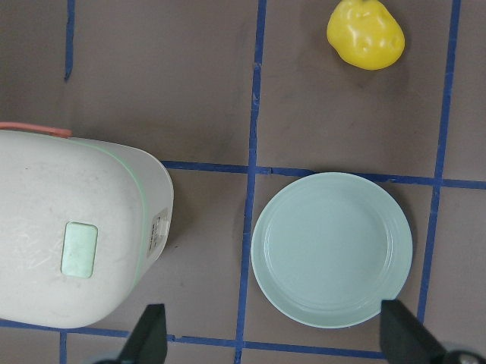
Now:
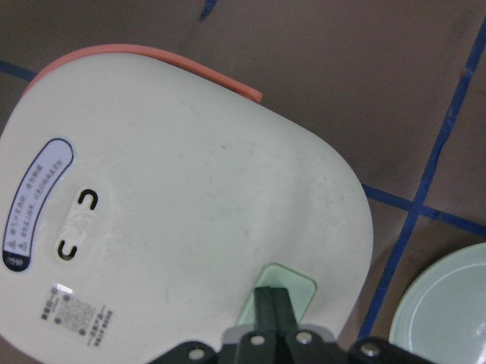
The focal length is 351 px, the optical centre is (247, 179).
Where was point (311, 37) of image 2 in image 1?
[143, 72]
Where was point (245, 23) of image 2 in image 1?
[96, 75]
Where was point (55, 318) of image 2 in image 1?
out of view
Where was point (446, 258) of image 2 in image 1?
[273, 199]
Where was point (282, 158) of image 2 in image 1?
[58, 165]
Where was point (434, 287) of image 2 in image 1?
[276, 222]
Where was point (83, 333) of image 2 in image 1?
out of view
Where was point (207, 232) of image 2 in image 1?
[31, 215]
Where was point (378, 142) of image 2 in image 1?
[211, 130]
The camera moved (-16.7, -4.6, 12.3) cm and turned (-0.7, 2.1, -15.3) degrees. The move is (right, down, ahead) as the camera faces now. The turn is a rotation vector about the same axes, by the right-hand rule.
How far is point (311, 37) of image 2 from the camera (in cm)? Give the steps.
In image 1: (143, 72)
Lens distortion: small
With the camera's turn undone = (143, 72) rotated by (0.7, -2.1, 15.3) degrees = (162, 40)
Shift in x = 162 - 311 = -149 px
Pixels from centre = 162 - 247 = -85 px
Depth = (focal length × move right - pixels from centre × move ahead) / shift = (351 × (-16.7) - (-85) × 12.3) / (-149) = (-5861.7 - (-1045.5)) / (-149) = -4816.2 / (-149) = 32.3 cm
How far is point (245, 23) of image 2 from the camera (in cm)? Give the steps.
In image 1: (96, 75)
Lens distortion: small
With the camera's turn undone = (96, 75) rotated by (0.7, -2.1, 15.3) degrees = (114, 30)
Shift in x = 114 - 245 = -131 px
Pixels from centre = 114 - 247 = -133 px
Depth = (focal length × move right - pixels from centre × move ahead) / shift = (351 × (-16.7) - (-133) × 12.3) / (-131) = (-5861.7 - (-1635.9)) / (-131) = -4225.8 / (-131) = 32.3 cm
